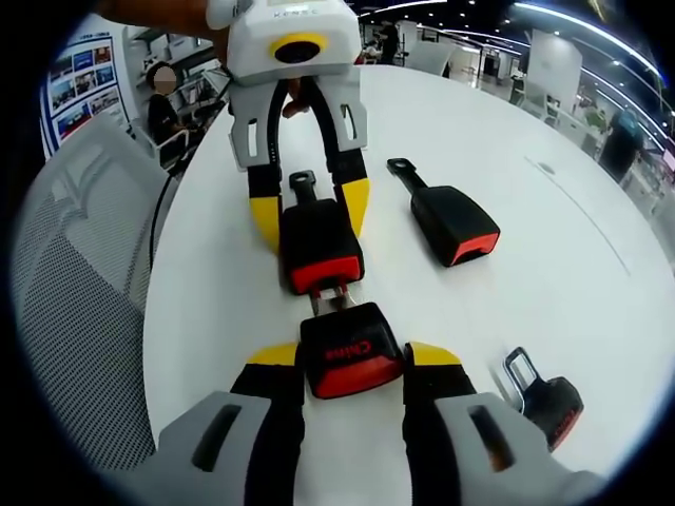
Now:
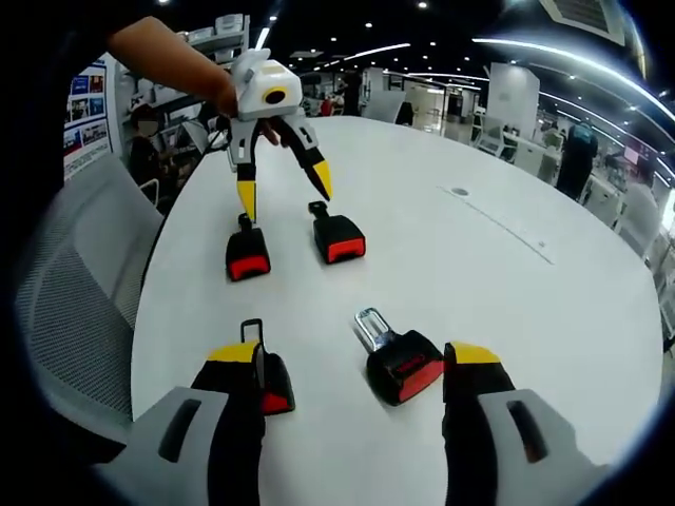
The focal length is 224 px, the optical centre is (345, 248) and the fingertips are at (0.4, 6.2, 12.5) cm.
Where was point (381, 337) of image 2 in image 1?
[529, 389]
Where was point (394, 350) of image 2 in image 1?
[543, 405]
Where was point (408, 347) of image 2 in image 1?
[558, 401]
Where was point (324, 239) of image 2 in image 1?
[441, 228]
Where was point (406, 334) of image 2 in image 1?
[555, 383]
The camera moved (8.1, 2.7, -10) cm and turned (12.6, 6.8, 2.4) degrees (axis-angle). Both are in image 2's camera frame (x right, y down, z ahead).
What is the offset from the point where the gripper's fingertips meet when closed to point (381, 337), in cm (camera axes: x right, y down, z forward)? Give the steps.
In image 1: (529, 389)
Lens distortion: too large to triangulate
Depth ≈ 18.0 cm
Right of the camera ≈ 3.1 cm
Down from the camera ≈ 7.7 cm
From the fingertips = (right, down, depth) − fingertips = (3.1, 7.7, 18.0) − (0.4, 6.2, 12.5) = (2.7, 1.5, 5.5) cm
Would closing now pinch that exact spot? no
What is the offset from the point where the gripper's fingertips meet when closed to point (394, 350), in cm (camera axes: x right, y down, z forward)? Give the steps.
In image 1: (543, 405)
Lens distortion: too large to triangulate
Depth ≈ 15.4 cm
Right of the camera ≈ 3.8 cm
Down from the camera ≈ 7.7 cm
From the fingertips = (right, down, depth) − fingertips = (3.8, 7.7, 15.4) − (0.4, 6.2, 12.5) = (3.4, 1.5, 2.9) cm
Would closing now pinch that exact spot? no
